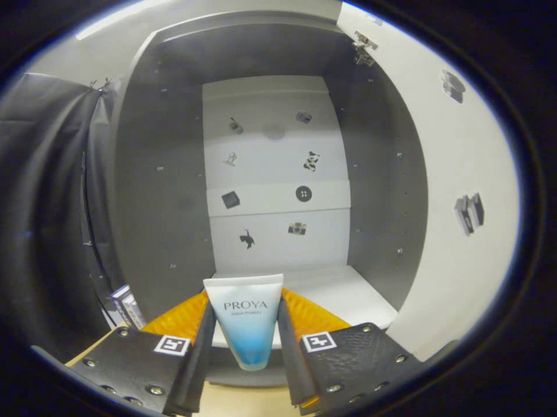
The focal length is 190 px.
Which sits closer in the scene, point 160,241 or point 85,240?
point 160,241

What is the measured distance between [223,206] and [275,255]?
194 millimetres

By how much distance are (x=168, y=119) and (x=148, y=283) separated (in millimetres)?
296

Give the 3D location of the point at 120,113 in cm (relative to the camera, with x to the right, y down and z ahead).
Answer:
(-17.2, -13.1, 13.4)

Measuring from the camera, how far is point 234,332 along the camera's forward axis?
0.10m

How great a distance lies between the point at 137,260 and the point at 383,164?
15.96 inches

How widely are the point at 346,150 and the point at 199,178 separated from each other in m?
0.37

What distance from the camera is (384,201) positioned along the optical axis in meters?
0.31

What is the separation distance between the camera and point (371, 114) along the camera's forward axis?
29.1cm

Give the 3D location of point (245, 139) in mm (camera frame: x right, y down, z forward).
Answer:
(-77, -203, 449)

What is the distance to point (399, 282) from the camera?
0.781 ft

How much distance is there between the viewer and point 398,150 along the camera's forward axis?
0.24 meters

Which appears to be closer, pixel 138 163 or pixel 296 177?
pixel 138 163

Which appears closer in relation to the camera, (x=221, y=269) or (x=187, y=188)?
(x=187, y=188)

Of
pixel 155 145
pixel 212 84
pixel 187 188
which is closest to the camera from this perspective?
pixel 155 145

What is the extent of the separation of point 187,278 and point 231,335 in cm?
22.7

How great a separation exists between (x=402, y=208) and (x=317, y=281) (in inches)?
9.88

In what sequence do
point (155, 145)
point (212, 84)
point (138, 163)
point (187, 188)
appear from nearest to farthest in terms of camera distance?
point (138, 163)
point (155, 145)
point (187, 188)
point (212, 84)

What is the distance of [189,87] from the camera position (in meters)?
0.32

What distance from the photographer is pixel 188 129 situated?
33.8 cm

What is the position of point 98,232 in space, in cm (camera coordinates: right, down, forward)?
(-73.2, 10.8, 51.8)

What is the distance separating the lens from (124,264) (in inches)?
5.73

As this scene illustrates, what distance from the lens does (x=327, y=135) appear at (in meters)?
0.46
